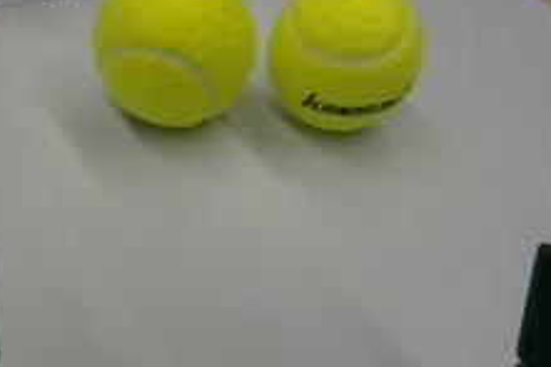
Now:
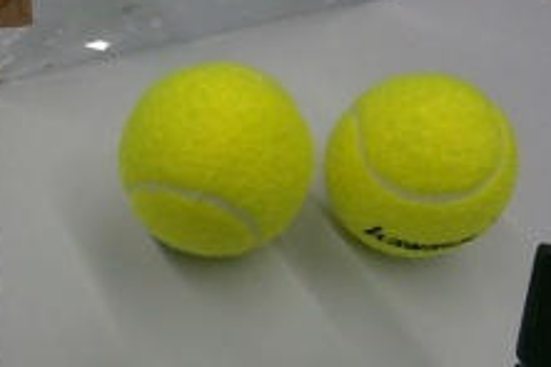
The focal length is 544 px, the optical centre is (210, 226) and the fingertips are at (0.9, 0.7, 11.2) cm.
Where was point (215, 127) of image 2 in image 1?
out of view
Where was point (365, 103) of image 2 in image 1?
out of view
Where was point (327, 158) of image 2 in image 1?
[269, 50]
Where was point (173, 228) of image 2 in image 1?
[140, 87]
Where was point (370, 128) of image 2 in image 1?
[301, 9]
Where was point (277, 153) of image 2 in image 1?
[225, 19]
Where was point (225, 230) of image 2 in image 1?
[184, 86]
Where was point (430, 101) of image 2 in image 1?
out of view
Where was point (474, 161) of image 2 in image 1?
[385, 28]
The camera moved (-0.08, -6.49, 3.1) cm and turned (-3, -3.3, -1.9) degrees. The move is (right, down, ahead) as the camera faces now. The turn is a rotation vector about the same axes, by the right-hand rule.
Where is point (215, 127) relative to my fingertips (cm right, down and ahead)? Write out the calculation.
Match in image 1: out of view, so can't triangulate
Depth ~ 16.1 cm
Right of the camera = (x - centre x) * depth / focal length = (215 - 210) * 16.1 / 544 = 0.1 cm
Down from the camera = (y - centre y) * depth / focal length = (127 - 226) * 16.1 / 544 = -2.9 cm
From the fingertips = (right, down, depth) - fingertips = (0.1, -2.9, 16.1) - (0.9, 0.7, 11.2) = (-0.8, -3.6, 4.9) cm
Between the fingers? no
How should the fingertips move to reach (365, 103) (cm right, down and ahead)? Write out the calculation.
Match in image 1: out of view, so can't triangulate
Depth ~ 18.9 cm
Right of the camera = (x - centre x) * depth / focal length = (365 - 210) * 18.9 / 544 = 5.4 cm
Down from the camera = (y - centre y) * depth / focal length = (103 - 226) * 18.9 / 544 = -4.3 cm
From the fingertips = (right, down, depth) - fingertips = (5.4, -4.3, 18.9) - (0.9, 0.7, 11.2) = (4.5, -5.0, 7.7) cm
Between the fingers? no
